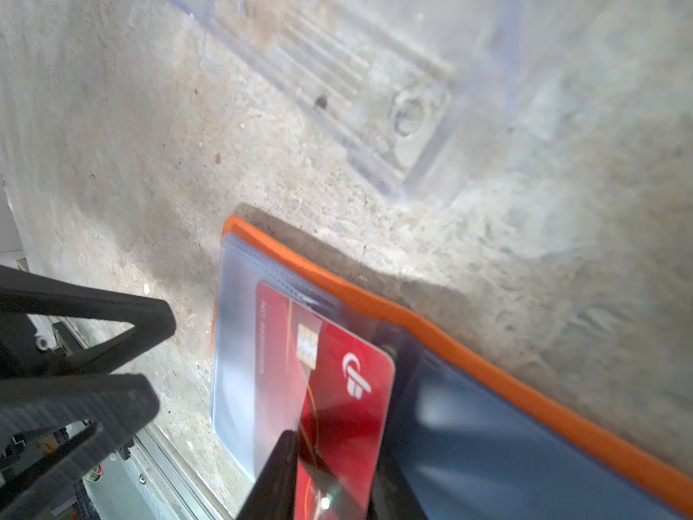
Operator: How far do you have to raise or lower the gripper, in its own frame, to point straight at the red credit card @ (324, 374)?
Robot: 2.1 cm up
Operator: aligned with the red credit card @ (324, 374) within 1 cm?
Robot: no
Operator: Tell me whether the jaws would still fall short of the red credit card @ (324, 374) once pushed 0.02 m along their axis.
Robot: no
